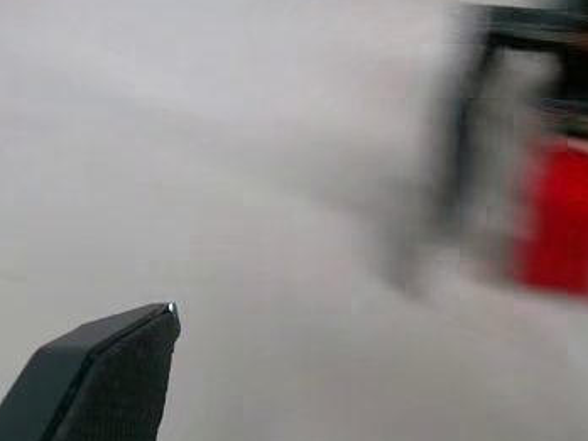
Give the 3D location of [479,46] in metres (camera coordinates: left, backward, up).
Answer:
(-0.064, -0.232, 0.060)

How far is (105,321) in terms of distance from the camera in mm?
91

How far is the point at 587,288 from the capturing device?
0.716 feet

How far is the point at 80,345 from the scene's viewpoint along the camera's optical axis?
0.078 meters

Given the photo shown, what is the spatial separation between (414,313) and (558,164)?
7.0 cm

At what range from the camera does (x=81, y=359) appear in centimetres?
7.5

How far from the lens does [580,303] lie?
0.228m

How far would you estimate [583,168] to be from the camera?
21.0 centimetres

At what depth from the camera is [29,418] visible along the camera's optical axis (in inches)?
2.62

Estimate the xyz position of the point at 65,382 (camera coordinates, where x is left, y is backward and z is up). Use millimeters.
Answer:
(24, -71, -17)

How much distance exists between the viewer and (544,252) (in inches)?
8.46

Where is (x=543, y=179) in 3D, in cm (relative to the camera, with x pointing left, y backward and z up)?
(-8.0, -21.1, 1.3)

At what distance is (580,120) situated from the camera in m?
0.219
